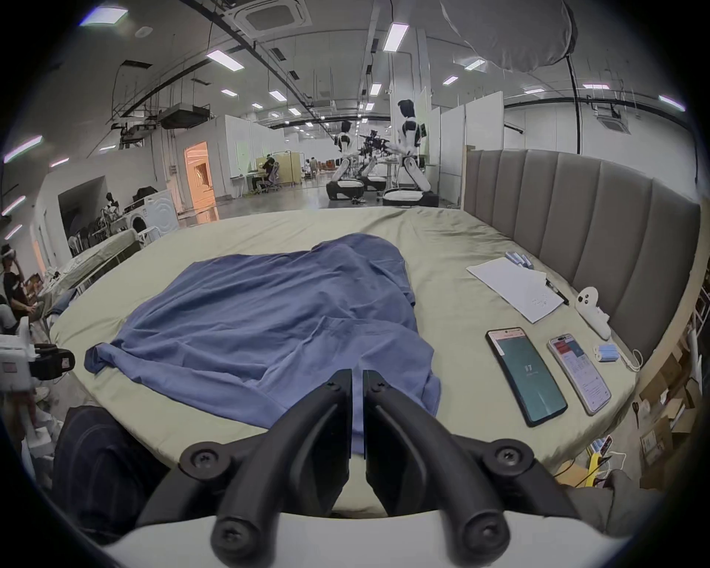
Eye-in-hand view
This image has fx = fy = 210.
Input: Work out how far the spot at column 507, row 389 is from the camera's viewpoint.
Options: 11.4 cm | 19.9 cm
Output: 19.9 cm
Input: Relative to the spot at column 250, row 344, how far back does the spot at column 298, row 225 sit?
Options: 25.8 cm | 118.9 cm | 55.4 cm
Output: 55.4 cm
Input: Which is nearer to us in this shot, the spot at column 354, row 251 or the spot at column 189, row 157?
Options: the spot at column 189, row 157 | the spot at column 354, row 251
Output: the spot at column 354, row 251
